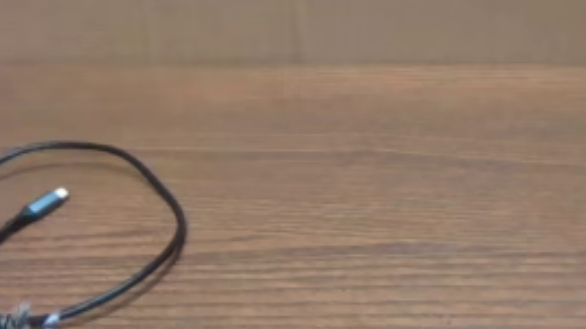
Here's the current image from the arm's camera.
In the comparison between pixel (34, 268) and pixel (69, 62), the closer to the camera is pixel (34, 268).
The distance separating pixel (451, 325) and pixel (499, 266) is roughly 5.4 cm.
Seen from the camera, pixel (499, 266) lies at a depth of 39.2 cm.
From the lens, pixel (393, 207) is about 45.1 cm away.
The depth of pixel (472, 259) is 39.9 cm.
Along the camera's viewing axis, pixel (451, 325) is 35.8 cm out.
